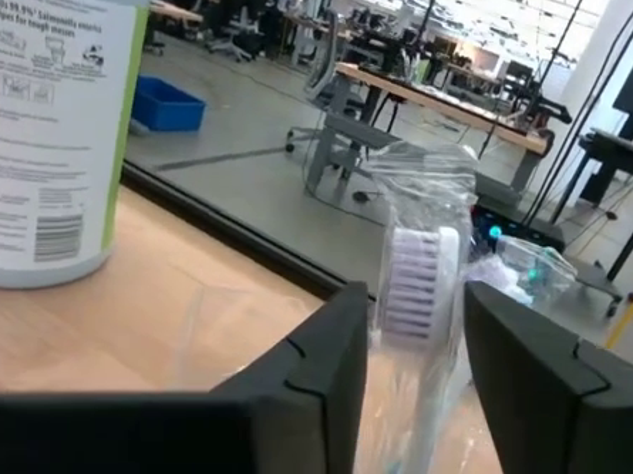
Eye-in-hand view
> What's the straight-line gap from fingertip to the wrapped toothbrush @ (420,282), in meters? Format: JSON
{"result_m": 0.005}
